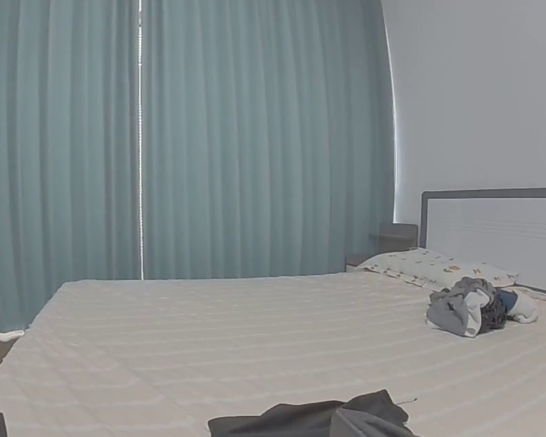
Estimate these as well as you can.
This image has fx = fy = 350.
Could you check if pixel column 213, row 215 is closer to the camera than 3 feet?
No
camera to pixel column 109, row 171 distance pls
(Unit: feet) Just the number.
6.1
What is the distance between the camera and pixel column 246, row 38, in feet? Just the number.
6.9
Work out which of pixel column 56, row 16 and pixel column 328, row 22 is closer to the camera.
pixel column 56, row 16
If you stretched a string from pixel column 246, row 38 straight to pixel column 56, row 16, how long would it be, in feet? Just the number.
3.8
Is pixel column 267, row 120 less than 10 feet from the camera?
Yes
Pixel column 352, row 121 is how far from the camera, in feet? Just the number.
7.8
